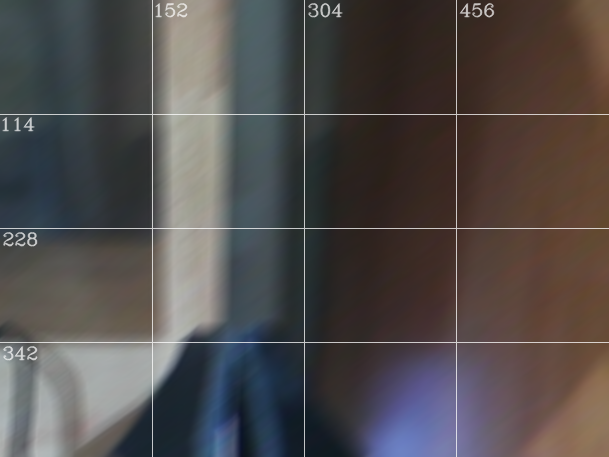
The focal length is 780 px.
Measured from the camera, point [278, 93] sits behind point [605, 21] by 32.0 cm.
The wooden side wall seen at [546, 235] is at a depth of 37.3 cm.
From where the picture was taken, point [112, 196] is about 63.6 cm away.
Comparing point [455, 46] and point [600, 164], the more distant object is point [455, 46].
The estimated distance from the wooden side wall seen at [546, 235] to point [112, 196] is 37.7 cm.
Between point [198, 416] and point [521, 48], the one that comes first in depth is point [198, 416].
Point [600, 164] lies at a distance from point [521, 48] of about 8.2 cm.
